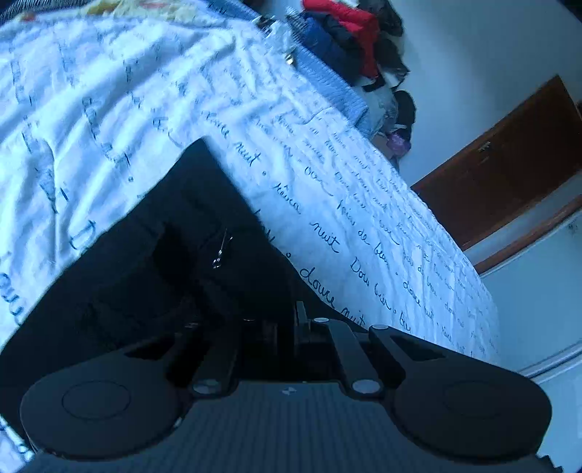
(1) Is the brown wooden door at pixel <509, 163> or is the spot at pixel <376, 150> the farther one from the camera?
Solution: The brown wooden door at pixel <509, 163>
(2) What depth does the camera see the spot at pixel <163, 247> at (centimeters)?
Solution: Around 18.0 cm
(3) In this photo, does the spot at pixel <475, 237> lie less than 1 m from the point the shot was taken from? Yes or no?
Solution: No
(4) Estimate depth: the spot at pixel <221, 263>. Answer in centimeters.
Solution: Around 19.7 cm
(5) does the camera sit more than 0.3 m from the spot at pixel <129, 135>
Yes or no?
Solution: No
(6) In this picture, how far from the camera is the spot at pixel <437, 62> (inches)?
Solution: Around 68.0 in
